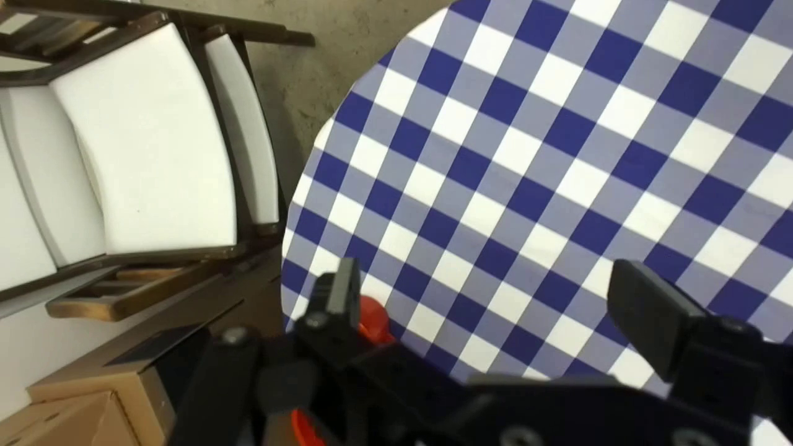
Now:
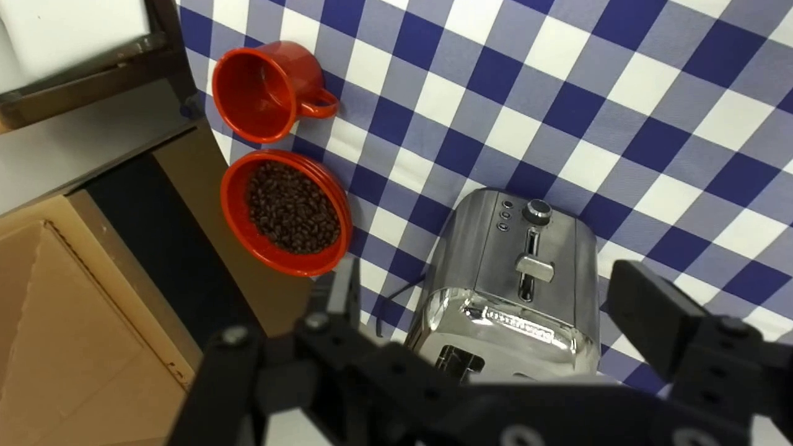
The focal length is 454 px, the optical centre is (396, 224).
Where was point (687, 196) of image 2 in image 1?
out of view
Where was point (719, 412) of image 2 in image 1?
on the gripper
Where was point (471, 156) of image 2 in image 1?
hidden
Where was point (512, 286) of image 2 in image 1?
out of view
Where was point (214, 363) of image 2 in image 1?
on the gripper
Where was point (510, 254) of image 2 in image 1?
out of view
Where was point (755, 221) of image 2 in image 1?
out of view
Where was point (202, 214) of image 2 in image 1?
hidden
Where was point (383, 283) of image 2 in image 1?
out of view
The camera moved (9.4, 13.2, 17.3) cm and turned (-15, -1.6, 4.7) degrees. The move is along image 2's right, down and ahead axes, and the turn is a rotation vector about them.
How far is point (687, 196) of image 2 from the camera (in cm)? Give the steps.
In image 1: out of view, so can't triangulate
Estimated depth ~ 43.2 cm
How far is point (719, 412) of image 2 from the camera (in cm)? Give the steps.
In image 1: it moves with the camera, so can't triangulate
Estimated depth ~ 8.1 cm
